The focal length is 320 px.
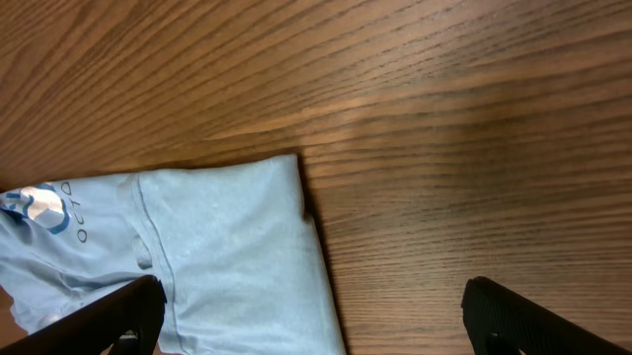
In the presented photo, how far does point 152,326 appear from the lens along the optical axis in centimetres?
8.9

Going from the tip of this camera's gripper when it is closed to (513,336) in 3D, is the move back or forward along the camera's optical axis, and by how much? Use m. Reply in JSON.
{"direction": "back", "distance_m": 0.022}

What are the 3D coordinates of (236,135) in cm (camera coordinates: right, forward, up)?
(-5.4, 22.6, 2.9)

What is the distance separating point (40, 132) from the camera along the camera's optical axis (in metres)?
0.315

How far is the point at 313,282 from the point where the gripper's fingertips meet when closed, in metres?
0.133

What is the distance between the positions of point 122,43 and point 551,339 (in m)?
0.289

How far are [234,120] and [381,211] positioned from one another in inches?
4.60

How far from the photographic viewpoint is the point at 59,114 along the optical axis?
0.294 m

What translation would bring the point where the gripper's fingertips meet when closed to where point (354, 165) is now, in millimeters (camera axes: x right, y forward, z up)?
(26, 105, 42)

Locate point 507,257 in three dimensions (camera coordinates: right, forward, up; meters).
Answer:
(0.111, 0.182, -0.047)

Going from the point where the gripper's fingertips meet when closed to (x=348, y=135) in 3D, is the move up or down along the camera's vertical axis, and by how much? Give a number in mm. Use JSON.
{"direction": "up", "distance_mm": 59}

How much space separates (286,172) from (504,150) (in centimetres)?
12.3

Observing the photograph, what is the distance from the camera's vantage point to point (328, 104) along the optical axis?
19.3 cm

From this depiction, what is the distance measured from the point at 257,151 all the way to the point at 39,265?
1.086 ft

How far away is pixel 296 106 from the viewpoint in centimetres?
20.1

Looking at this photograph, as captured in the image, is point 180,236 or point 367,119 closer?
point 367,119

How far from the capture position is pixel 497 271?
7.38 inches

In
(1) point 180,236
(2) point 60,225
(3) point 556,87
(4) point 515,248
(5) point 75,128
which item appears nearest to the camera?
(3) point 556,87

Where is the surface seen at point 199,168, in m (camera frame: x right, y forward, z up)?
(-0.088, 0.249, 0.006)

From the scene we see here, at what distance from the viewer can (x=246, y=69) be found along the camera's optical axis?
206mm

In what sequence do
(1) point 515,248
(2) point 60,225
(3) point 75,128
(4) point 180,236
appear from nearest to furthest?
(1) point 515,248
(4) point 180,236
(3) point 75,128
(2) point 60,225

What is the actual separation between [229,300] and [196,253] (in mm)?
46

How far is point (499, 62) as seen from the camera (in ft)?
0.502

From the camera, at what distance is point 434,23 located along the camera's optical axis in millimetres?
158

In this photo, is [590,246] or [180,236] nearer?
[590,246]

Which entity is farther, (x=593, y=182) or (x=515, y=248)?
(x=515, y=248)

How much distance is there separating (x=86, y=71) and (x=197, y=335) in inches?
9.51
